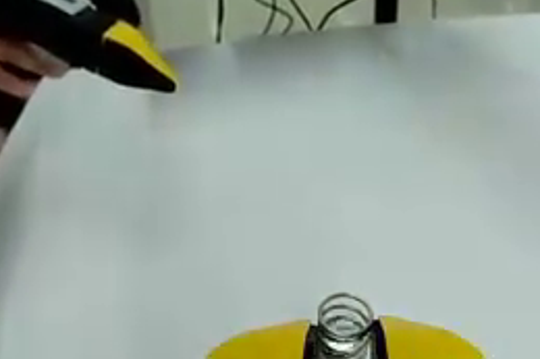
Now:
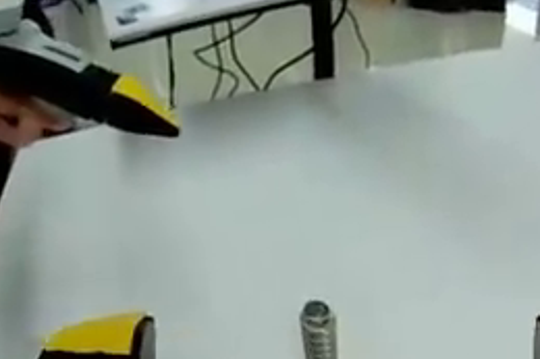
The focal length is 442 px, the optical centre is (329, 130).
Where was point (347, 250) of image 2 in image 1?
[397, 223]
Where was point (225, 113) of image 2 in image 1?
[274, 50]
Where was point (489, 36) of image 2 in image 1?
out of view
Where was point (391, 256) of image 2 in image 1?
[449, 236]
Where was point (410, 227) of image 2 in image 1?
[473, 202]
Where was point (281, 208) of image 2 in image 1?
[323, 164]
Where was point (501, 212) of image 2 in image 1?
out of view
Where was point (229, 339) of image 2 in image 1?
[239, 323]
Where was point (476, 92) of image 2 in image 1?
out of view
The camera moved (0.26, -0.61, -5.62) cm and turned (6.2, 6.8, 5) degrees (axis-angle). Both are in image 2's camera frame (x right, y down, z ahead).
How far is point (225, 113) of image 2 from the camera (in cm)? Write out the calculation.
Same point in image 1: (274, 50)
Lens distortion: small
Corrected for the turn = (274, 50) rotated by (-6.2, -6.8, -5) degrees = (216, 105)
Disparity in x = 216 - 225 = -9 px, too small to triangulate
Depth by eye ≈ 52.6 cm
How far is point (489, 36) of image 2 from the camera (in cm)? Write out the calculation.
Same point in image 1: out of view, so can't triangulate
Depth by eye ≈ 393.0 cm
